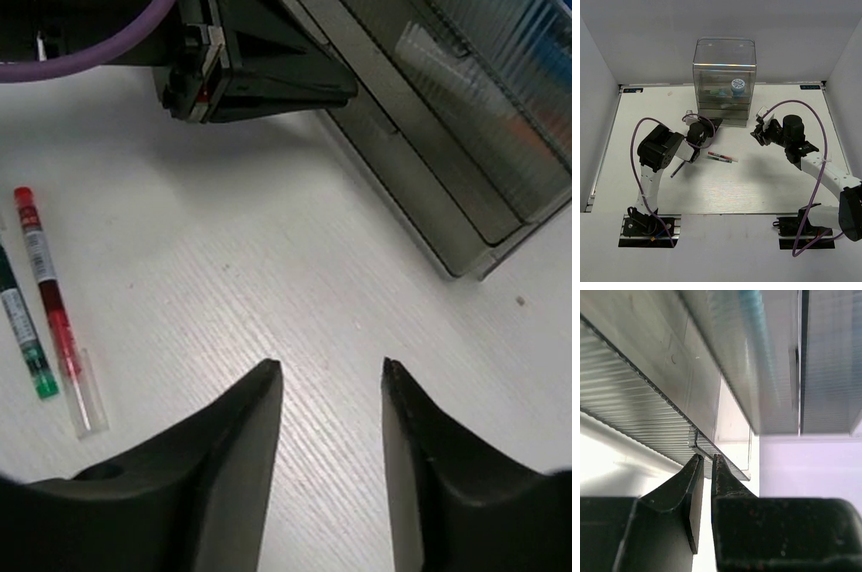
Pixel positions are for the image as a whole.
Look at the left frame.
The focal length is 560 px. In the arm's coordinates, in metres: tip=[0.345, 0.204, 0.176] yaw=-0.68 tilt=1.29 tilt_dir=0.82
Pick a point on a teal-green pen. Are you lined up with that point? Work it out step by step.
Teal-green pen: pixel (14, 297)
Going straight down, the gripper lands at: (270, 455)
Gap right in the picture ≈ -0.137 m
Gap up in the picture ≈ 0.072 m
Picture right, in the arm's axes = (cos(yaw), sin(yaw)) = (cos(-0.68), sin(-0.68)) = (0.778, -0.629)
Picture up, in the arm's axes = (-sin(yaw), cos(yaw)) = (0.629, 0.778)
Move = gap right * picture right + gap up * picture up = -0.137 * (0.778, -0.629) + 0.072 * (0.629, 0.778) = (-0.061, 0.142) m
Goal = tip + move = (0.345, 0.204) + (-0.061, 0.142) = (0.284, 0.346) m
Distance to move = sqrt((-0.061)^2 + 0.142^2) = 0.155 m
Lined up (within 0.02 m)? 0.155 >= 0.02, so no
